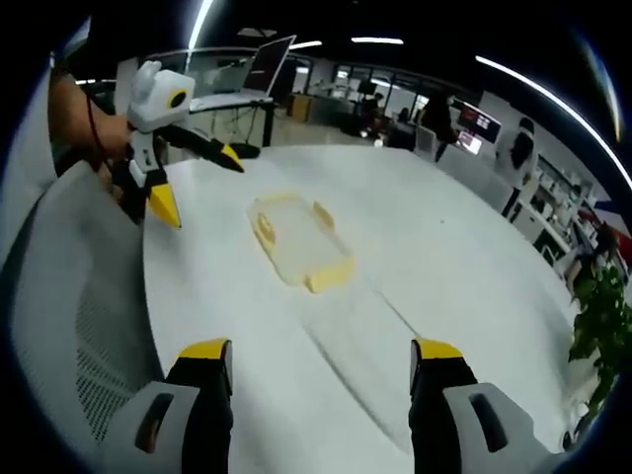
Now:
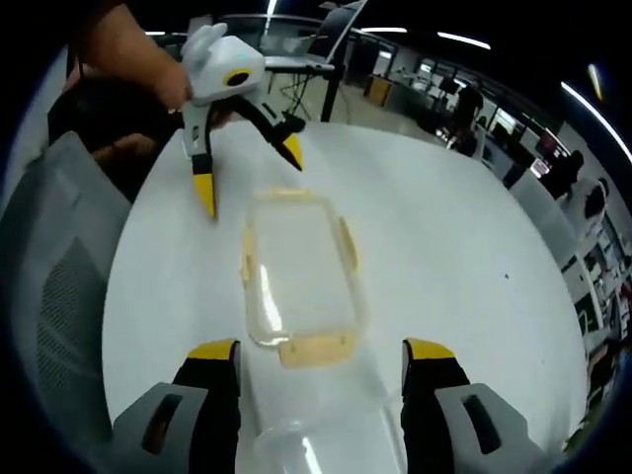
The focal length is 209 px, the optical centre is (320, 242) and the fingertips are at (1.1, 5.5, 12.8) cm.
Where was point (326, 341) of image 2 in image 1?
[332, 272]
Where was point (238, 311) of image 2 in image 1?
[269, 270]
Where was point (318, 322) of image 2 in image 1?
[322, 263]
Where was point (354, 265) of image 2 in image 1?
[331, 227]
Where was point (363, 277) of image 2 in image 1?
[340, 233]
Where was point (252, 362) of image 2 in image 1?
[289, 295]
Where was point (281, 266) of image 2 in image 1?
[286, 238]
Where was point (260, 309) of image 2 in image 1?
[284, 264]
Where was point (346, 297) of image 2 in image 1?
[334, 246]
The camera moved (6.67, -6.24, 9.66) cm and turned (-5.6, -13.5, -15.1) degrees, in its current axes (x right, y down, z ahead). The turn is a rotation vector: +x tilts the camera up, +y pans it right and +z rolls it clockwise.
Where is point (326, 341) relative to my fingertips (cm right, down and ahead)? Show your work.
Same point in image 1: (332, 272)
Lens distortion: too large to triangulate
Depth ≈ 16.6 cm
Right of the camera ≈ 0.5 cm
Down from the camera ≈ 8.5 cm
From the fingertips = (right, down, depth) - fingertips = (0.5, 8.5, 16.6) - (1.1, 5.5, 12.8) = (-0.6, 3.0, 3.8) cm
If I closed now, would that point be between the fingertips? no
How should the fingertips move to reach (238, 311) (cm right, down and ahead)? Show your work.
Same point in image 1: (269, 270)
Lens distortion: too large to triangulate
Depth ≈ 16.8 cm
Right of the camera ≈ -7.2 cm
Down from the camera ≈ 6.1 cm
From the fingertips = (right, down, depth) - fingertips = (-7.2, 6.1, 16.8) - (1.1, 5.5, 12.8) = (-8.3, 0.6, 4.0) cm
If I closed now, would that point be between the fingertips? no
